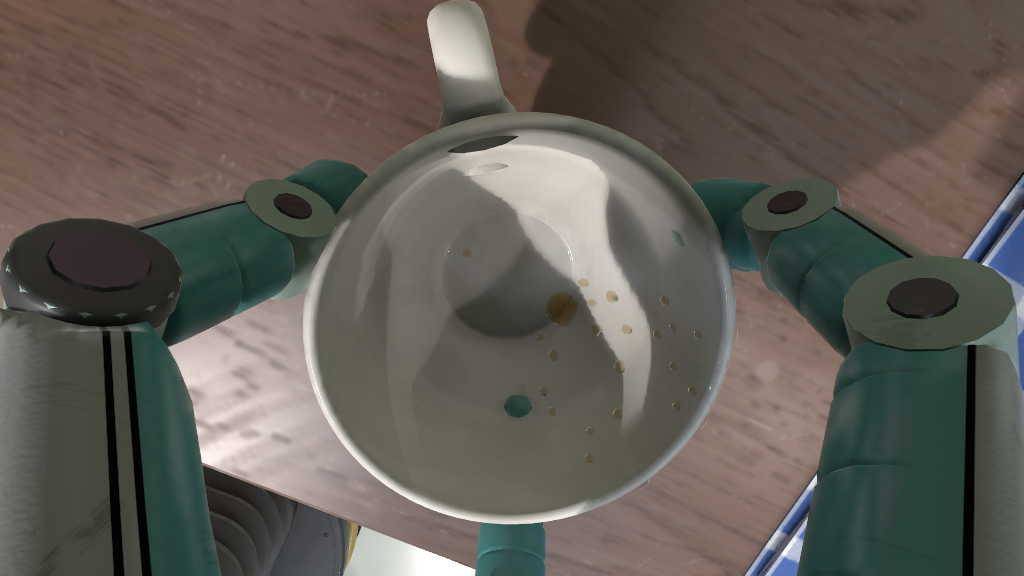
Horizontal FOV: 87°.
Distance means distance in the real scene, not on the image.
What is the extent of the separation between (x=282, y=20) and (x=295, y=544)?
89.3 centimetres

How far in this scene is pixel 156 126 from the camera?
0.632ft

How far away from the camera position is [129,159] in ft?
0.640

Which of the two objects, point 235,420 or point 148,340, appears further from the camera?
point 235,420

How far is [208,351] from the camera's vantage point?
0.702 ft

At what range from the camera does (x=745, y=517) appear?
244mm

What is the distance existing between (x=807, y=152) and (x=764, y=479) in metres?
0.140

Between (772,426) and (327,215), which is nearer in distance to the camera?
(327,215)

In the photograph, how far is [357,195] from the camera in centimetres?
10.0

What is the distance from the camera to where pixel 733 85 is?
198 mm

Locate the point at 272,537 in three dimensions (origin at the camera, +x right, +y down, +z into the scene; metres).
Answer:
(-0.343, 0.358, 0.776)

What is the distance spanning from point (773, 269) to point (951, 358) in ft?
0.116

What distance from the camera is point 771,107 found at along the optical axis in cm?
20.0

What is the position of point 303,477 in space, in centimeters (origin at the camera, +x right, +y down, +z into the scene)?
(-8.8, 8.0, 23.0)

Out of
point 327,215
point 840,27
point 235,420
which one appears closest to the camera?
point 327,215

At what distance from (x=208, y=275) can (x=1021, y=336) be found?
293 mm

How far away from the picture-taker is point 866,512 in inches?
2.08

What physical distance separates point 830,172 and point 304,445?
236 mm

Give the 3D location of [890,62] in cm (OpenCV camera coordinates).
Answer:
(13.8, -8.2, 19.8)

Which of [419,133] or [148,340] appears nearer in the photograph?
[148,340]

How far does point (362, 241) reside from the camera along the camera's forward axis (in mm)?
120

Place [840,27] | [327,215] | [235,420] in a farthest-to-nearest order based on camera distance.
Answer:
[235,420] > [840,27] > [327,215]

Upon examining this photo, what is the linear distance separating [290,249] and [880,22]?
0.217 m
